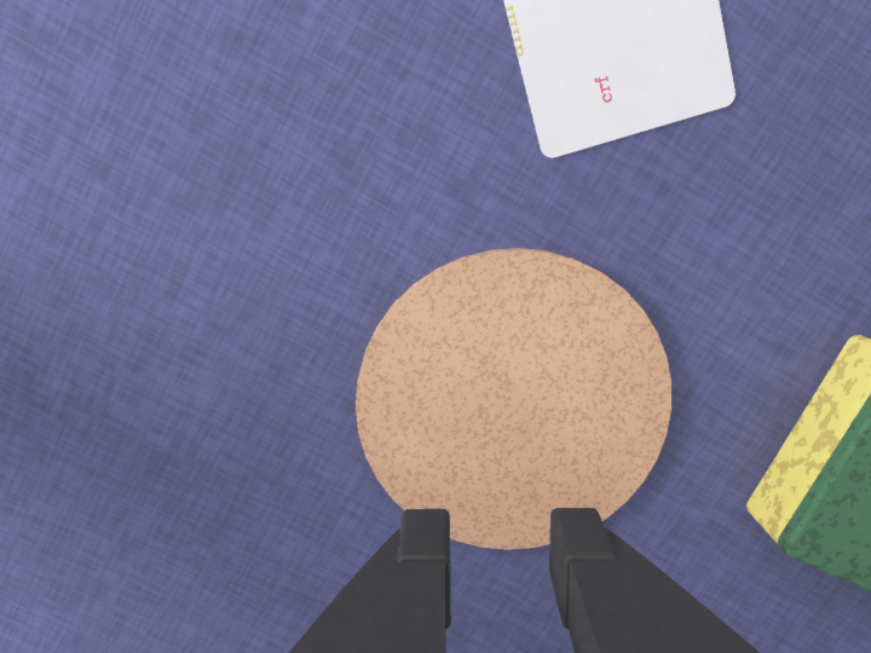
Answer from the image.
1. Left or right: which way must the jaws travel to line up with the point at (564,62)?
right
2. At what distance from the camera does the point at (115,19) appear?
18.5 cm
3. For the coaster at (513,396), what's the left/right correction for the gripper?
0.9 cm to the right
